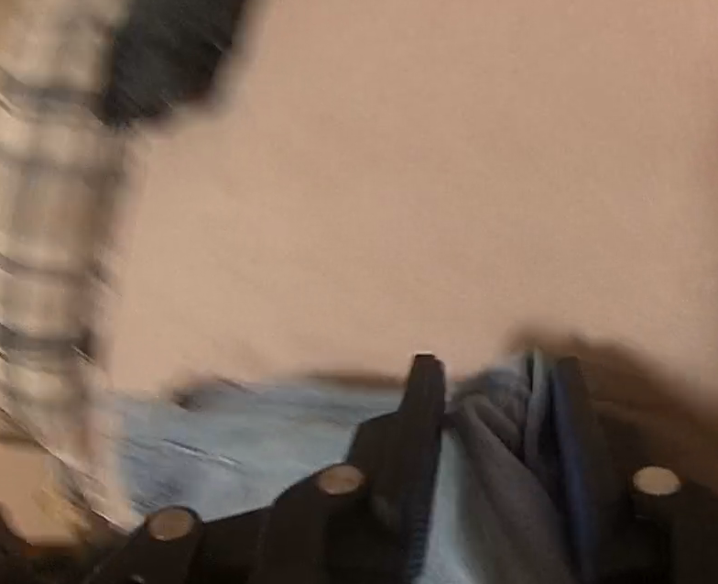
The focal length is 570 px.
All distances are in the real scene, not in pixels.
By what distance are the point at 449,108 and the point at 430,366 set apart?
7.2 centimetres

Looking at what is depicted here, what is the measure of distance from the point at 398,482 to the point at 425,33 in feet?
0.42

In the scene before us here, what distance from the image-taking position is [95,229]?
52.1cm

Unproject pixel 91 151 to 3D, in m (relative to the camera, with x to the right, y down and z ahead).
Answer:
(-0.271, -0.127, 0.499)

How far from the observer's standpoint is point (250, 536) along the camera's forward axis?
81 millimetres

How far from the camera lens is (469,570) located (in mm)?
101

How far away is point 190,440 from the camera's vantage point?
0.815 ft

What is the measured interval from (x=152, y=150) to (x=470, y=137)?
325mm

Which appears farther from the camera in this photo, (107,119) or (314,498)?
(107,119)

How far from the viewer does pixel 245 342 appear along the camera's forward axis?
0.23 m

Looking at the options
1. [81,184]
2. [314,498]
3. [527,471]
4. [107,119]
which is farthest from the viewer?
[81,184]

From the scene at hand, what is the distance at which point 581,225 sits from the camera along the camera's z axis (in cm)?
11.0

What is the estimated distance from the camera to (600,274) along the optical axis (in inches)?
4.17

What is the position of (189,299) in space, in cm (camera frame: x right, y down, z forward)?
(-9.2, 0.5, 29.3)

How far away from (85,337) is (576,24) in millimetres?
574

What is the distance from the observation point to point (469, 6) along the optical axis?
0.14 m

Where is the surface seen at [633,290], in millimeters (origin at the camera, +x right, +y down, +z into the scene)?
(53, 0, 100)

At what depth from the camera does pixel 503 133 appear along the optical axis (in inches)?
5.07

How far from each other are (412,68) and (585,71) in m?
0.06

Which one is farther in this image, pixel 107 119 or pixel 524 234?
pixel 107 119

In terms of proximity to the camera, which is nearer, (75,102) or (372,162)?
(372,162)

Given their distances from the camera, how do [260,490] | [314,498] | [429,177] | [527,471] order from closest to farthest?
[314,498] < [527,471] < [429,177] < [260,490]

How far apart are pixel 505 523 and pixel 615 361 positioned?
0.129 feet
